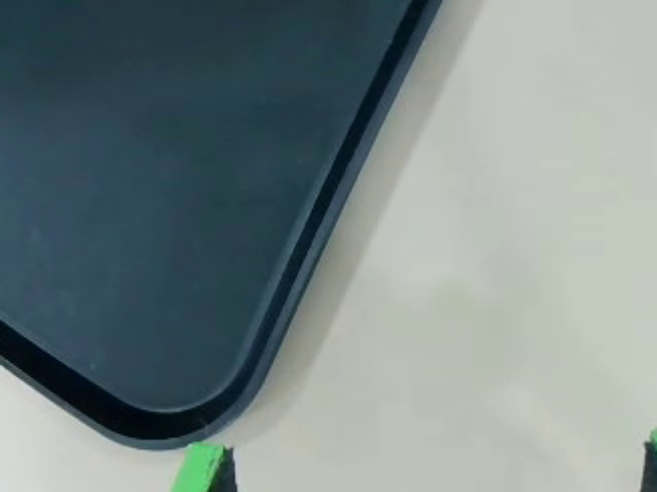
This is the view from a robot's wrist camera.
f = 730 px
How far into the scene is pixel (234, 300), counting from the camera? Around 29.7 centimetres.
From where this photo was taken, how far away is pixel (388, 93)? Around 27.8 centimetres.
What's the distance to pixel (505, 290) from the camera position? Around 27.2 centimetres.
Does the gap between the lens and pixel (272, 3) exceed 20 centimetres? Yes.
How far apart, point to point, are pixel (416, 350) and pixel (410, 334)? Around 0.7 centimetres.
